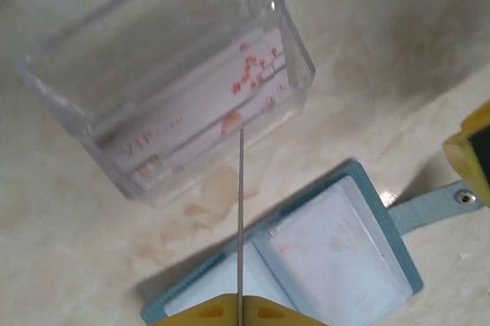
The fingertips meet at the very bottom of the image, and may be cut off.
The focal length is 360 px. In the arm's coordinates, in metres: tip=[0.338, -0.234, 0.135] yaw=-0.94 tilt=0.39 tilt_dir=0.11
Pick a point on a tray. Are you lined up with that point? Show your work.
Tray: pixel (54, 85)
Where the gripper would land: (200, 217)
Offset right in the picture ≈ -0.077 m
Offset up in the picture ≈ 0.073 m
Picture right, in the arm's axes = (cos(yaw), sin(yaw)) = (cos(-0.94), sin(-0.94)) = (0.590, -0.808)
Picture up, in the arm's axes = (-sin(yaw), cos(yaw)) = (0.808, 0.590)
Move = offset right × picture right + offset up × picture up = -0.077 × (0.590, -0.808) + 0.073 × (0.808, 0.590) = (0.014, 0.105) m
New position = tip + move = (0.338, -0.234) + (0.014, 0.105) = (0.352, -0.129) m
Length of the move = √(0.014² + 0.105²) = 0.106 m
Lined up (within 0.02 m)? 0.106 ≥ 0.02, so no
